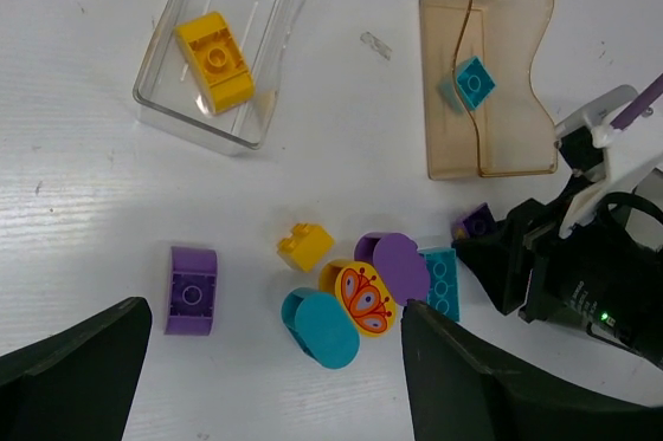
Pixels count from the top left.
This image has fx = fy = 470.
To start with the leftmost of the two items in the image, which should the arm pick up, the small yellow brick at pixel <307, 246> or the teal brick at pixel <470, 79>?
The small yellow brick.
With y growing downward, would a filter keeping objects whose y is smaller than the y of the teal brick at pixel <470, 79> keep the small yellow brick at pixel <307, 246>?
No.
Rotate this image 180 degrees: would the purple brick at pixel <192, 291> then appear higher than the teal brick at pixel <470, 79>?
Yes.
Hooking the tan box at pixel <521, 125> and towing it leftward across the picture would take it which way, away from the centre or toward the centre?
Toward the centre.
Would a coin placed midway between the purple brick at pixel <192, 291> and the small yellow brick at pixel <307, 246> be on the left of the small yellow brick at pixel <307, 246> in the photo?
Yes.
To make the purple brick at pixel <192, 291> bump the teal brick at pixel <470, 79> by a sideways shove, should the shove go leftward or rightward, as the camera sees it?
Rightward.
